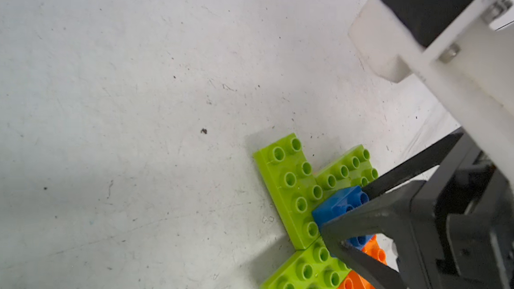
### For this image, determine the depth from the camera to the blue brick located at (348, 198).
~18.6 centimetres

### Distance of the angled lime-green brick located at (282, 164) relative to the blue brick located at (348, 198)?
~4.5 centimetres

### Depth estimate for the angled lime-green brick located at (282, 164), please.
~18.7 centimetres

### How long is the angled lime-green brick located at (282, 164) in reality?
~6.0 centimetres

